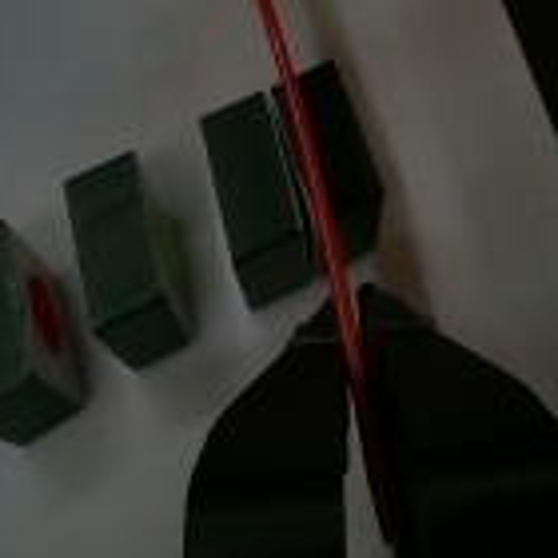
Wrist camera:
| the white board at pixel column 65, row 37 depth estimate | 214 mm. |
| the surface at column 404, row 141 range from camera | 186 mm. |
| true distance the surface at column 61, row 360 to the surface at column 380, row 65 | 115 mm. |
| camera-to-surface at column 500, row 356 distance | 164 mm. |
| closest between the surface at column 61, row 360 and the surface at column 57, row 101 | The surface at column 61, row 360. |
| distance between the surface at column 57, row 101 and the surface at column 404, row 141 | 114 mm. |
